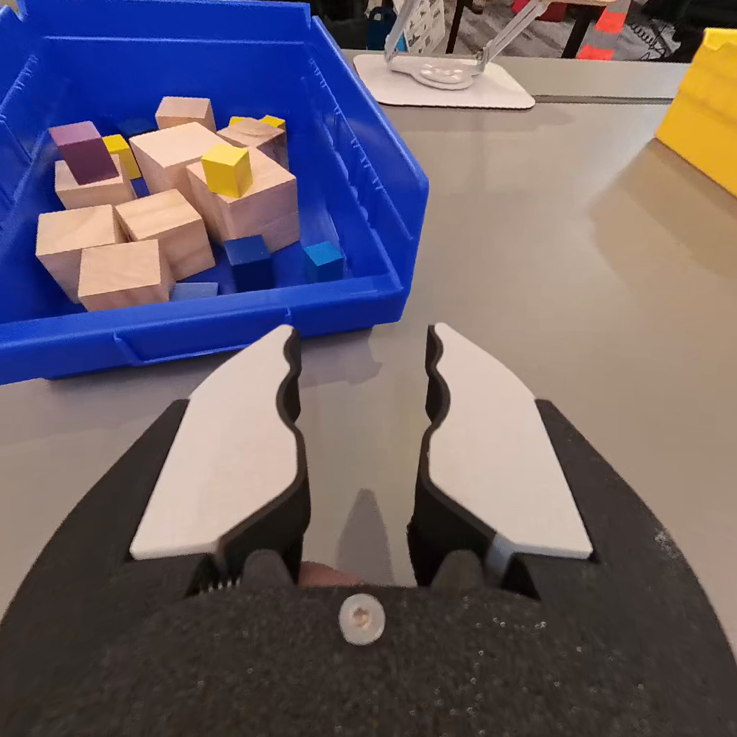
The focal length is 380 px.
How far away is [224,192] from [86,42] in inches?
8.14

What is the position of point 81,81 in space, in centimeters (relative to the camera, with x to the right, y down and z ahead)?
(-23.6, -23.6, 30.3)

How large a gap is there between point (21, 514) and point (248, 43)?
0.375 m

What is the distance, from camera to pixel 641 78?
592mm

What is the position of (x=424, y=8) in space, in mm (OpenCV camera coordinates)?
(284, -1836, 1872)

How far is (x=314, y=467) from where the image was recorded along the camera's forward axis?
0.630ft

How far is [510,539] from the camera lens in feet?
0.207

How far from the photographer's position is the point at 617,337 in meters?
0.262

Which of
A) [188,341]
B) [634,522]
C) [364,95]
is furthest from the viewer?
[364,95]

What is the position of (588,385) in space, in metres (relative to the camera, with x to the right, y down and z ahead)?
(0.137, 0.010, 0.236)

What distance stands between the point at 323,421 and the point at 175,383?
0.282 ft

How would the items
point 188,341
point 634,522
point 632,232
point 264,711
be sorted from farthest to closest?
point 632,232, point 188,341, point 634,522, point 264,711

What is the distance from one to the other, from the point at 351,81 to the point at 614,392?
9.87 inches

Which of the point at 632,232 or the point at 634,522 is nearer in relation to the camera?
the point at 634,522

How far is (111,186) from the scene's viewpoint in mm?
243

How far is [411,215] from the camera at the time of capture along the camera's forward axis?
0.179 metres

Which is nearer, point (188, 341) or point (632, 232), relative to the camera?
point (188, 341)

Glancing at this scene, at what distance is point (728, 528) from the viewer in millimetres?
193

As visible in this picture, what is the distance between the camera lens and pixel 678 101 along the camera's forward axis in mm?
426

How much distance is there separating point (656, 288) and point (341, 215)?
0.825ft

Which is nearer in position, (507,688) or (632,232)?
(507,688)

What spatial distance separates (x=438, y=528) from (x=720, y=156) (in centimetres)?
54.8

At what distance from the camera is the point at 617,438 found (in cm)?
21.7
